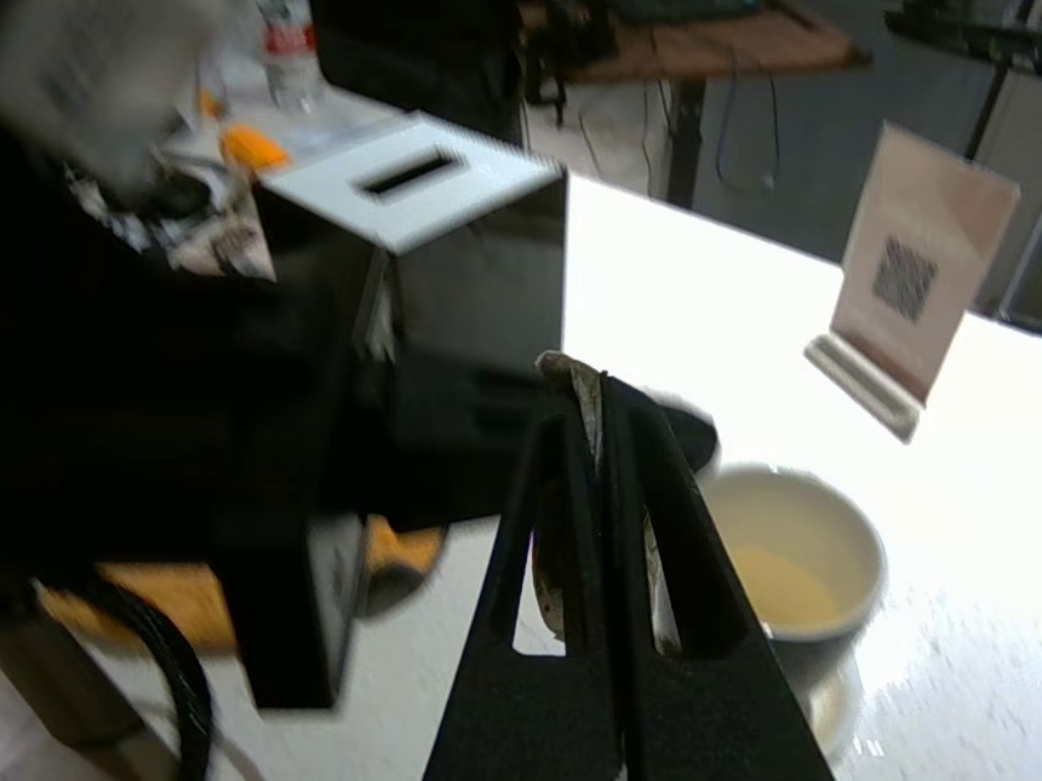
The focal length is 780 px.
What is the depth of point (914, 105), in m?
1.58
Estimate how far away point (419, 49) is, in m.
1.09
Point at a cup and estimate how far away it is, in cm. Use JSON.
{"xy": [799, 537], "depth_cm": 35.3}
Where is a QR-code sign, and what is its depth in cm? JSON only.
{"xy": [906, 274], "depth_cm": 49.3}
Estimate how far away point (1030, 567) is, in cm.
42.3
